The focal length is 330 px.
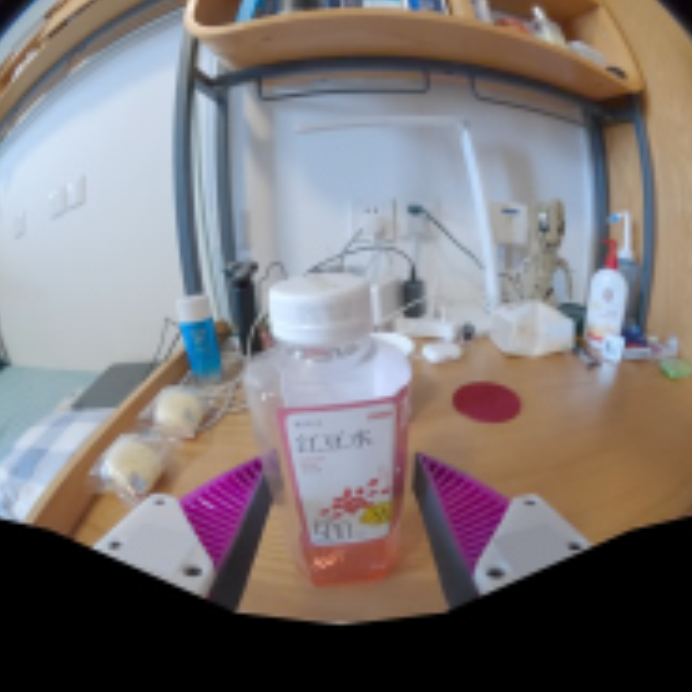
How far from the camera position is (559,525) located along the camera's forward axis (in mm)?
74

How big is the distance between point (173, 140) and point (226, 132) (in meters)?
0.185

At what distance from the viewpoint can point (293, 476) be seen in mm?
119

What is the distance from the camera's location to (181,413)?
31.4cm

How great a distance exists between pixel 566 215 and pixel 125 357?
1163 mm

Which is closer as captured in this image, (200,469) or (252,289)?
(200,469)

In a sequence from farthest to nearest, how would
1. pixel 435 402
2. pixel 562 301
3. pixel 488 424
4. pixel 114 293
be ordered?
pixel 114 293 → pixel 562 301 → pixel 435 402 → pixel 488 424

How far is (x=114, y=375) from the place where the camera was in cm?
64.2

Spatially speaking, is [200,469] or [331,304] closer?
[331,304]

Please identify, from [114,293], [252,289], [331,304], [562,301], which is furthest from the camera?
[114,293]

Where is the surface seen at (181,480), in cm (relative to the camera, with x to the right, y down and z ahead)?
(-15.5, 13.0, 26.4)

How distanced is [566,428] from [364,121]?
0.522 meters

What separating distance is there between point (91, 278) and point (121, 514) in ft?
2.393

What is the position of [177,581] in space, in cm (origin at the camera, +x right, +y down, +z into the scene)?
(-4.2, 6.1, 5.7)

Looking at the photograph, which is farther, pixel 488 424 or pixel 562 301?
pixel 562 301

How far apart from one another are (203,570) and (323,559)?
99 millimetres

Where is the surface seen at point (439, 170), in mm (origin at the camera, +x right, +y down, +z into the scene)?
(187, -344, 561)

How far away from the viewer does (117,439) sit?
0.262 metres

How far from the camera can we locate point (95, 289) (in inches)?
26.42

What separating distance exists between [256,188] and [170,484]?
55.5 cm

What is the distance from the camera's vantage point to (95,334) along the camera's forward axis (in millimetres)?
718

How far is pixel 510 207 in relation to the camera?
0.539 meters

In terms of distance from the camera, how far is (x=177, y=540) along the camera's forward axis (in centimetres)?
7.5
